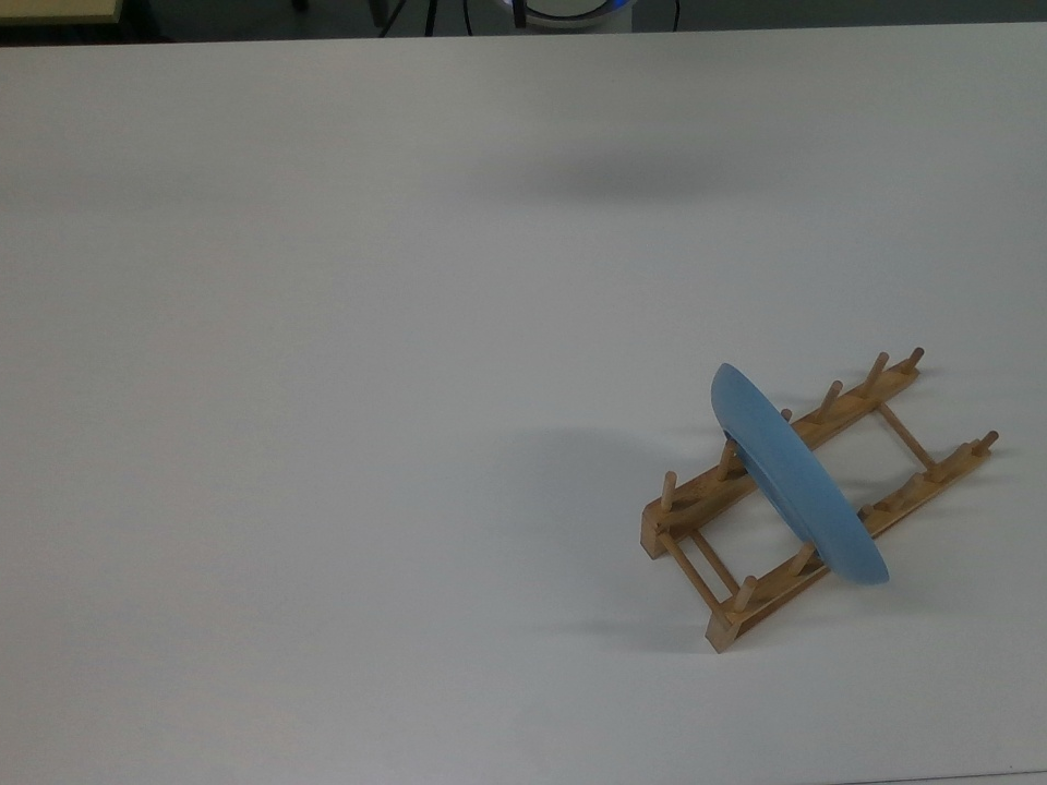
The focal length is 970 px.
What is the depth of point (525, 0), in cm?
63.2
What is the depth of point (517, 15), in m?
0.637
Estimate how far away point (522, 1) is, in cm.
63.3
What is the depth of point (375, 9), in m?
0.631
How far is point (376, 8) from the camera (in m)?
0.631
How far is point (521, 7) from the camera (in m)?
0.631
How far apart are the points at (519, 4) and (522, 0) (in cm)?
0.4
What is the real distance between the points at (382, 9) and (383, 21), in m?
0.008
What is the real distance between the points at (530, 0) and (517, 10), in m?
0.011
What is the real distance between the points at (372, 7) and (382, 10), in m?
0.008
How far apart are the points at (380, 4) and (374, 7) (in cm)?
0.5
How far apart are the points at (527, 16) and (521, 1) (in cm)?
1.5
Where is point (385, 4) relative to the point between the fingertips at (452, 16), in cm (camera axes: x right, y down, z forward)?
-4.3, -0.6, -0.5
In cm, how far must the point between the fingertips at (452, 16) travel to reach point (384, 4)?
4.4
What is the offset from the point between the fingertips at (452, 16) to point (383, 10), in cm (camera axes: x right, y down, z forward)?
-4.3, -0.1, -0.9
